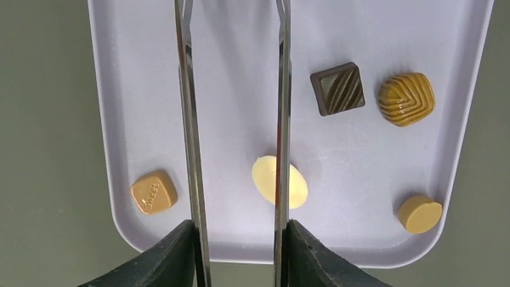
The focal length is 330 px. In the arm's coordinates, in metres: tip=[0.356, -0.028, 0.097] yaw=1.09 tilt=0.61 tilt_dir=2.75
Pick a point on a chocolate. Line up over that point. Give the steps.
Chocolate: pixel (264, 176)
Going straight down, the gripper lands at: (249, 181)
Error right in the image ~ 0.010 m
Error up in the image ~ 0.006 m
Image right, in the arm's axes = (cos(yaw), sin(yaw)) = (cos(1.09), sin(1.09)) = (0.462, 0.887)
Image up, in the arm's axes = (-sin(yaw), cos(yaw)) = (-0.887, 0.462)
Move = error right * image right + error up * image up = 0.010 * (0.462, 0.887) + 0.006 * (-0.887, 0.462) = (-0.001, 0.012) m
New position = tip + move = (0.356, -0.028) + (-0.001, 0.012) = (0.355, -0.016) m
Length of the move = sqrt((-0.001)**2 + 0.012**2) = 0.012 m
Already lined up (within 0.02 m)? 0.012 < 0.02, so yes
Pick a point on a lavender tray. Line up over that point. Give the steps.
Lavender tray: pixel (130, 77)
Going straight down, the gripper lands at: (249, 181)
Error right in the image ~ -0.075 m
Error up in the image ~ 0.067 m
Image right, in the arm's axes = (cos(yaw), sin(yaw)) = (cos(1.09), sin(1.09)) = (0.462, 0.887)
Image up, in the arm's axes = (-sin(yaw), cos(yaw)) = (-0.887, 0.462)
Move = error right * image right + error up * image up = -0.075 * (0.462, 0.887) + 0.067 * (-0.887, 0.462) = (-0.094, -0.036) m
New position = tip + move = (0.356, -0.028) + (-0.094, -0.036) = (0.262, -0.064) m
Length of the move = sqrt((-0.094)**2 + (-0.036)**2) = 0.101 m
Already lined up (within 0.02 m)? 0.101 >= 0.02, so no
